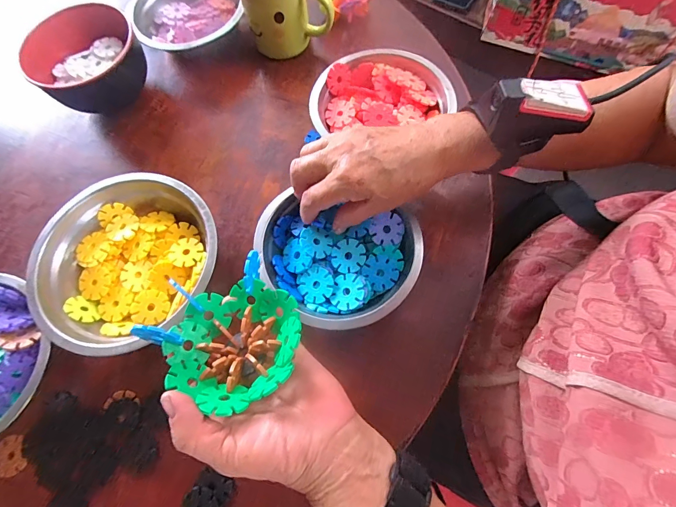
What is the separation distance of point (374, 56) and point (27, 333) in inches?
16.68

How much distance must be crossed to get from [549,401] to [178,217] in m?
0.358

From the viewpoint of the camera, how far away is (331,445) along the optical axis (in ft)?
0.692

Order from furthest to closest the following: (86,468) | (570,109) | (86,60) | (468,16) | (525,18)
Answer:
(468,16) → (525,18) → (86,60) → (86,468) → (570,109)

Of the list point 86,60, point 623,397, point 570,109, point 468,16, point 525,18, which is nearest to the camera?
point 623,397

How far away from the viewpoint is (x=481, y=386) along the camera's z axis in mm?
326

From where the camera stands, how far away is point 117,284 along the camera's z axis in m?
0.339

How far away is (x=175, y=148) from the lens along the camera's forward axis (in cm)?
41.0

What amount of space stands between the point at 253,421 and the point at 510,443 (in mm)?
228

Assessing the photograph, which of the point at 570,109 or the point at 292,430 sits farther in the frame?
the point at 570,109

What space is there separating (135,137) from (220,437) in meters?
0.367

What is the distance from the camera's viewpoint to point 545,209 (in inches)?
15.52

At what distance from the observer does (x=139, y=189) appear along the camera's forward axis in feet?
1.130

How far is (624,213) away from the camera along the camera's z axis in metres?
0.355

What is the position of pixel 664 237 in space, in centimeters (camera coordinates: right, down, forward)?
(19.0, -0.9, 20.5)

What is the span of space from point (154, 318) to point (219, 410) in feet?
0.527

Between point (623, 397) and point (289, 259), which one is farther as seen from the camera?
point (289, 259)

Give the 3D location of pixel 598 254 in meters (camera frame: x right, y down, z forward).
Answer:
(0.181, 0.000, 0.244)

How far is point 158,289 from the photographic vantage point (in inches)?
13.10

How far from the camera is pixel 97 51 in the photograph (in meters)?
0.405

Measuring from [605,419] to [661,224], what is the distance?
0.118 m

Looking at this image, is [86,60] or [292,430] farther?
[86,60]

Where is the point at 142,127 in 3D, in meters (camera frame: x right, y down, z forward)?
(-0.234, -0.151, 0.423)
